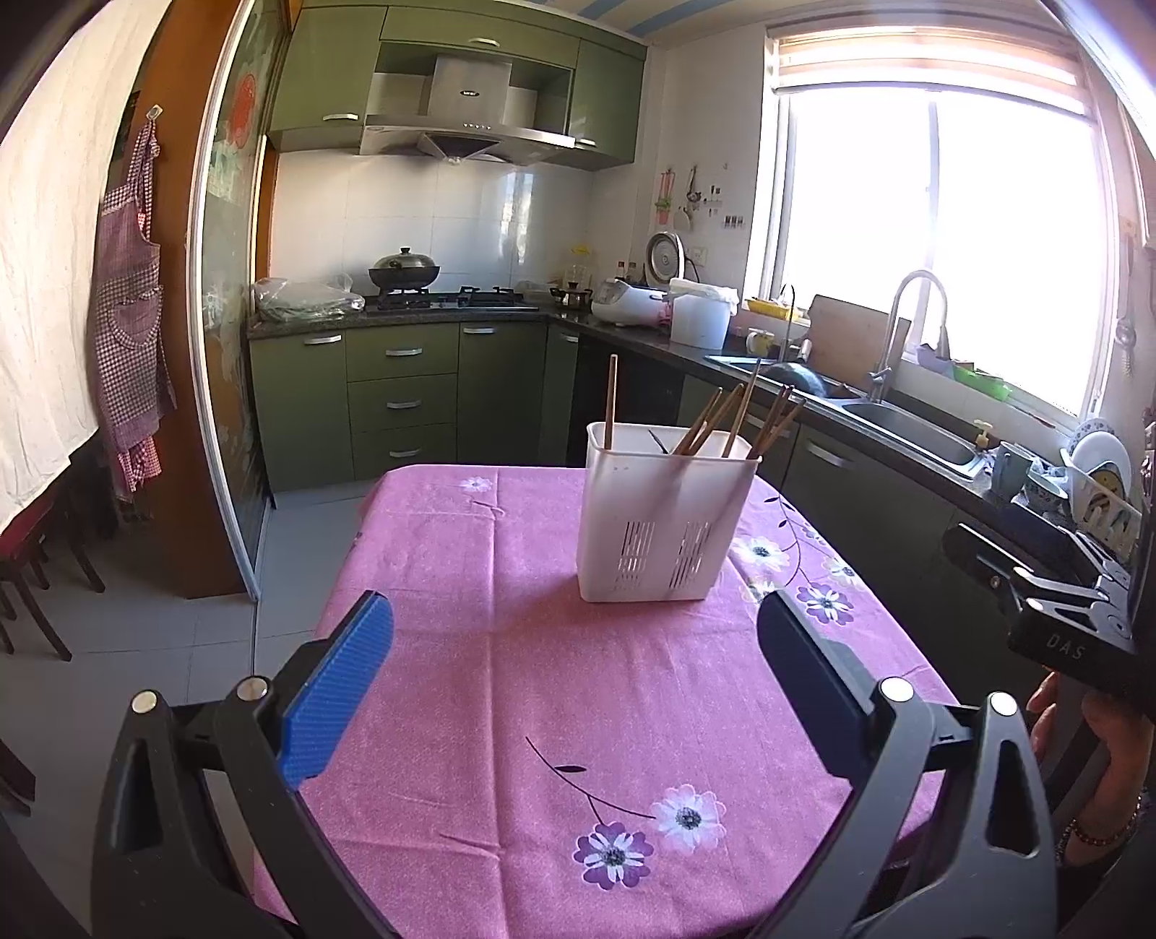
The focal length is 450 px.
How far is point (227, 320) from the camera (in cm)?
108.3
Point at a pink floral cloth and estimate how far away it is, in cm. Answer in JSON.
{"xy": [543, 764], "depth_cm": 25.0}
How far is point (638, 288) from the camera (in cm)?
158.4
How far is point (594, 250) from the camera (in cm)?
225.4
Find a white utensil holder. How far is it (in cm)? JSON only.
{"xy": [660, 516], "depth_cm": 36.2}
